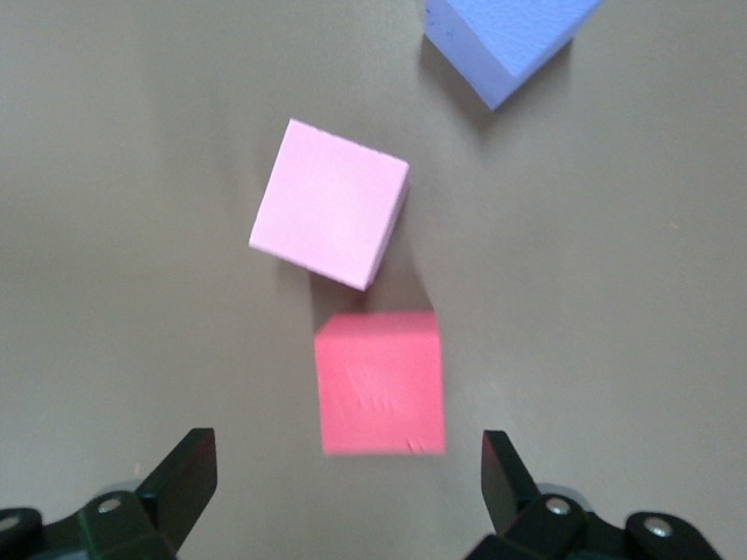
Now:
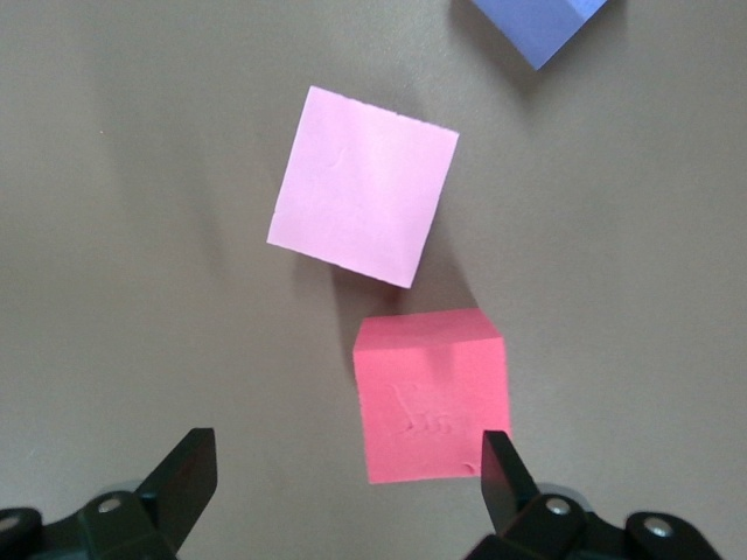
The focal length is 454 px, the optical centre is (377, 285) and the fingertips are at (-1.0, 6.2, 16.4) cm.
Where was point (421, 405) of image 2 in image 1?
[369, 389]
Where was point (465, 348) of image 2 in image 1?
[406, 341]
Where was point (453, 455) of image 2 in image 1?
[395, 433]
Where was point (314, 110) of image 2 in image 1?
[292, 138]
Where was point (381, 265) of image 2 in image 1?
[339, 267]
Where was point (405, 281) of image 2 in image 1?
[360, 282]
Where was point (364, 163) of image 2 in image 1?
[330, 184]
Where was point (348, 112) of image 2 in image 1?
[320, 141]
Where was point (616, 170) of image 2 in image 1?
[558, 198]
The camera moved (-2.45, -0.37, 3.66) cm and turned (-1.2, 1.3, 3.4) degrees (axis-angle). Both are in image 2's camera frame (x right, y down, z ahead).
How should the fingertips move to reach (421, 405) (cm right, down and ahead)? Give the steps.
In image 1: (369, 389)
Lens distortion: small
Corrected for the turn = (369, 389) rotated by (1.2, -1.3, -3.4) degrees = (365, 380)
Parallax in x = 365 - 421 = -56 px
Pixels from centre = 365 - 377 = -12 px
Depth = (focal length · move right - pixels from centre · move ahead) / parallax = (454 · (-2.45) - (-12) · 3.66) / (-56) = (-1112.3 - (-43.92)) / (-56) = -1068.38 / (-56) = 19.1 cm
Right of the camera = (x - centre x) · depth / focal length = (421 - 377) · 19.1 / 454 = 1.9 cm
Down from the camera = (y - centre y) · depth / focal length = (405 - 285) · 19.1 / 454 = 5.0 cm
From the fingertips = (right, down, depth) - fingertips = (1.9, 5.0, 19.1) - (-1.0, 6.2, 16.4) = (2.9, -1.2, 2.7) cm
Is that point where the fingertips would close? no
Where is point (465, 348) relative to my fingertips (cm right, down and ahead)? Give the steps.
In image 1: (406, 341)
Lens distortion: small
Corrected for the turn = (406, 341) rotated by (1.2, -1.3, -3.4) degrees = (399, 330)
Parallax in x = 399 - 465 = -66 px
Pixels from centre = 399 - 377 = 22 px
Depth = (focal length · move right - pixels from centre · move ahead) / parallax = (454 · (-2.45) - 22 · 3.66) / (-66) = (-1112.3 - 80.52) / (-66) = -1192.82 / (-66) = 18.1 cm
Right of the camera = (x - centre x) · depth / focal length = (465 - 377) · 18.1 / 454 = 3.5 cm
Down from the camera = (y - centre y) · depth / focal length = (348 - 285) · 18.1 / 454 = 2.5 cm
From the fingertips = (right, down, depth) - fingertips = (3.5, 2.5, 18.1) - (-1.0, 6.2, 16.4) = (4.5, -3.7, 1.7) cm
Is that point where the fingertips would close? no
